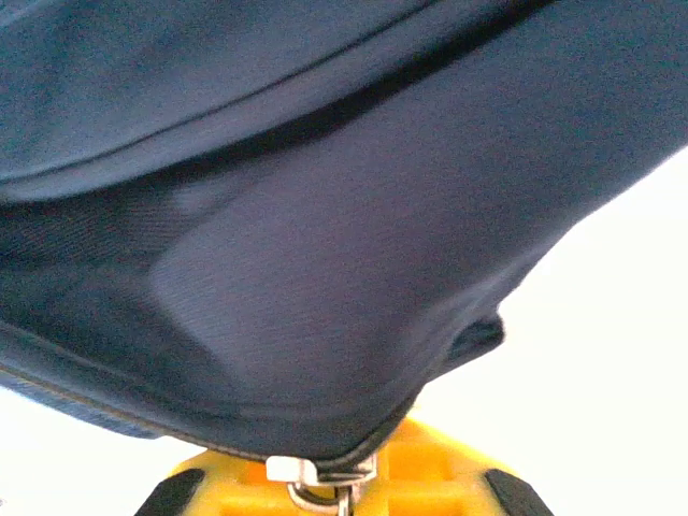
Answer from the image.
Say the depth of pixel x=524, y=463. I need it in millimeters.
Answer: about 185 millimeters
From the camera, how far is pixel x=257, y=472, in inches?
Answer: about 2.7 inches
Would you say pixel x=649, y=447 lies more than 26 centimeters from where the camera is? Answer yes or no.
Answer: no
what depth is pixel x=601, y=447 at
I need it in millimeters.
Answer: about 170 millimeters
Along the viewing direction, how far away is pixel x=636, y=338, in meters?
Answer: about 0.141 meters
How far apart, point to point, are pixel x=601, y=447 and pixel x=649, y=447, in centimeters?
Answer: about 1.6 centimeters
